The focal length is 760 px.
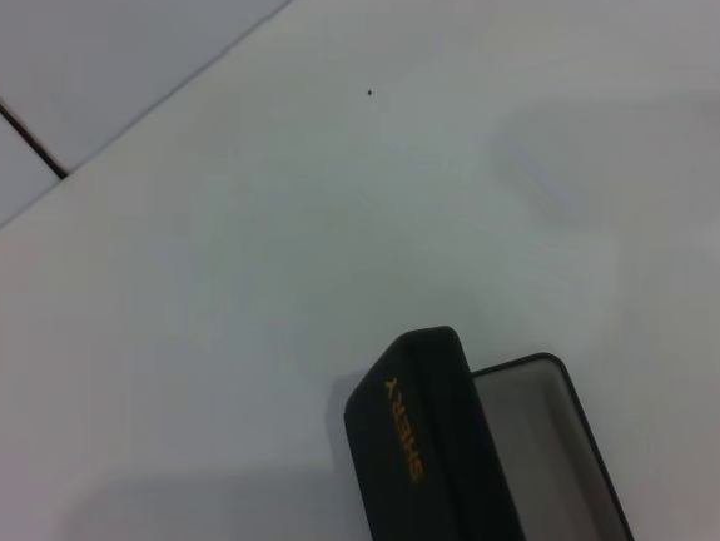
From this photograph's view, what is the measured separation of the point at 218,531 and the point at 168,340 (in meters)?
0.078

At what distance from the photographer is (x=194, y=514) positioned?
0.276 meters

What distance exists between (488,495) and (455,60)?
0.694 ft

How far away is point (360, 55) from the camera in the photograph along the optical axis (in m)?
0.353

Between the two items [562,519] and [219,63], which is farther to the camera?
[219,63]

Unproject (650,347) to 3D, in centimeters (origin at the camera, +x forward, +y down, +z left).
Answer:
(28.4, 2.8, -10.6)

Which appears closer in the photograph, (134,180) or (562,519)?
(562,519)

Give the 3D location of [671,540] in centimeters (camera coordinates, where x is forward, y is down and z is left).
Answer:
(25.7, 8.9, -10.3)

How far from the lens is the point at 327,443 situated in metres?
0.282

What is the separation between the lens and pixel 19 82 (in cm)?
29.4

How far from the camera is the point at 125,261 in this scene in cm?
32.2

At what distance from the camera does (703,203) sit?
30.6cm

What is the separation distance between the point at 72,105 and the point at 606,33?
0.233 m

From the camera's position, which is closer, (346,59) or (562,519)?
(562,519)

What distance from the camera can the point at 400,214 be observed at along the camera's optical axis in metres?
0.317

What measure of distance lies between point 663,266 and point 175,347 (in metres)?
0.192

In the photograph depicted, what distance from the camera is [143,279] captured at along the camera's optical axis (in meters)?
0.318

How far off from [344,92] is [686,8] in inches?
6.10

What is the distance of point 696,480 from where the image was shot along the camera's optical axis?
264 millimetres

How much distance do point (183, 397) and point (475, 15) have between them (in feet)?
0.705

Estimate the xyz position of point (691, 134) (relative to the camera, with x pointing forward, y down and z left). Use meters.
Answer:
(0.319, -0.056, -0.135)
